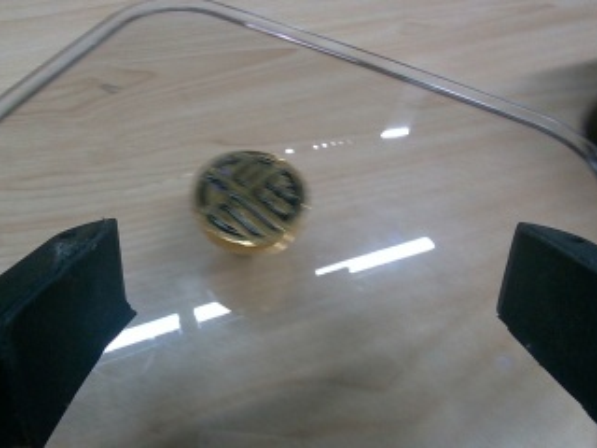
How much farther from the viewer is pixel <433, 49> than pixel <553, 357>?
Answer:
about 141 millimetres
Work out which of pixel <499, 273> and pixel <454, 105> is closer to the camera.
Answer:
pixel <499, 273>
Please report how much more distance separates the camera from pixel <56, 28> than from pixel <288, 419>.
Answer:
about 80 millimetres
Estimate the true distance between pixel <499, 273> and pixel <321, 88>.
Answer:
about 111 millimetres
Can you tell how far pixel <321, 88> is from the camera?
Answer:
about 192 millimetres
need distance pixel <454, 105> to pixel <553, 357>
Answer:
about 146 millimetres
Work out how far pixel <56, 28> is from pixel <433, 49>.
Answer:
about 195 millimetres
